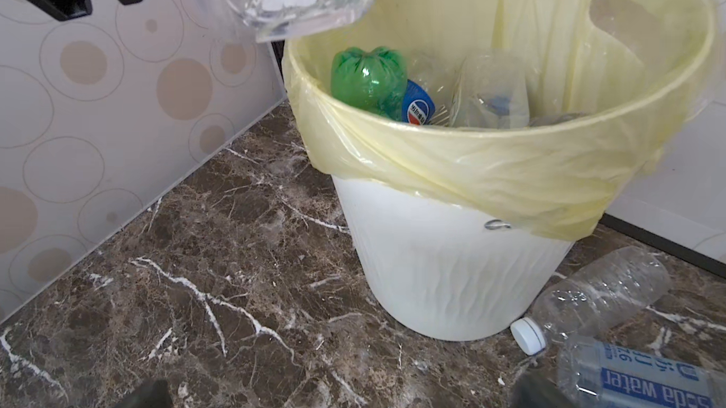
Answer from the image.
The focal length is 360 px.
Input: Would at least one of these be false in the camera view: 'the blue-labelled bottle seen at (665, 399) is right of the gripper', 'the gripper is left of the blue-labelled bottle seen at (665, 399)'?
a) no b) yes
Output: a
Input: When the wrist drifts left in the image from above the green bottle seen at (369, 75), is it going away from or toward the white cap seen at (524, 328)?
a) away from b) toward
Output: a
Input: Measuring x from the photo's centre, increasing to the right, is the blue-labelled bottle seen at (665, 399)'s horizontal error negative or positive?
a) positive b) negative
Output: a
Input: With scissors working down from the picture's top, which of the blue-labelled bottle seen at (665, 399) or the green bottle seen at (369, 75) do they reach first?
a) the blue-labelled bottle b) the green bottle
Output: b
